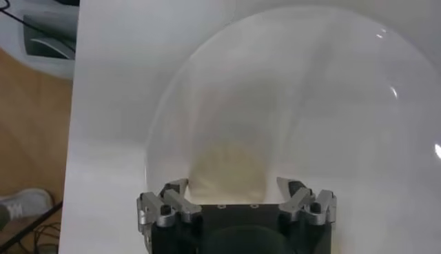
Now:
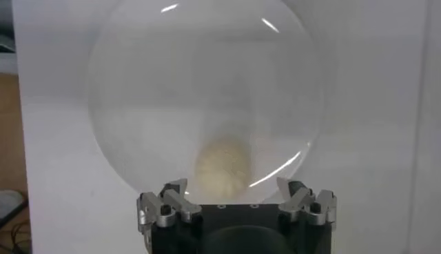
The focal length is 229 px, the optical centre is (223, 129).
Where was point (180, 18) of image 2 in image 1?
[278, 60]
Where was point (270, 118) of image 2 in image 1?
[379, 204]
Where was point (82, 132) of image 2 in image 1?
[131, 189]
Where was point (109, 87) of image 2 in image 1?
[175, 139]
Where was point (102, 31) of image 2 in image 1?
[175, 66]
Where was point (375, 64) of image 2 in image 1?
out of view
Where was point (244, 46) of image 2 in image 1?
[358, 105]
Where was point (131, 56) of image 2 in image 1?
[208, 103]
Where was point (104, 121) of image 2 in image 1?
[161, 181]
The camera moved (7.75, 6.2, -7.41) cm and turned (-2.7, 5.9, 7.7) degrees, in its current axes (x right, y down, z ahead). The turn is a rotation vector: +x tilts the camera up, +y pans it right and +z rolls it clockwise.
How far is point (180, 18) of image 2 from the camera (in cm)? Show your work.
In image 1: (278, 60)
Lens distortion: small
With the camera's turn undone = (278, 60) rotated by (2.7, -5.9, -7.7) degrees = (244, 44)
Disparity in x = 244 - 180 = 64 px
Pixels from centre = 244 - 223 = 21 px
Depth = (focal length · move right - pixels from centre · move ahead) / disparity = (229 · 7.75 - 21 · (-7.41)) / 64 = (1774.75 - (-155.61)) / 64 = 1930.36 / 64 = 30.2 cm
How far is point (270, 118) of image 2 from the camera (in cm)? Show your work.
In image 1: (379, 204)
Lens distortion: small
With the camera's turn undone = (379, 204) rotated by (2.7, -5.9, -7.7) degrees = (352, 170)
Disparity in x = 352 - 270 = 82 px
Pixels from centre = 352 - 223 = 129 px
Depth = (focal length · move right - pixels from centre · move ahead) / disparity = (229 · 7.75 - 129 · (-7.41)) / 82 = (1774.75 - (-955.89)) / 82 = 2730.64 / 82 = 33.3 cm
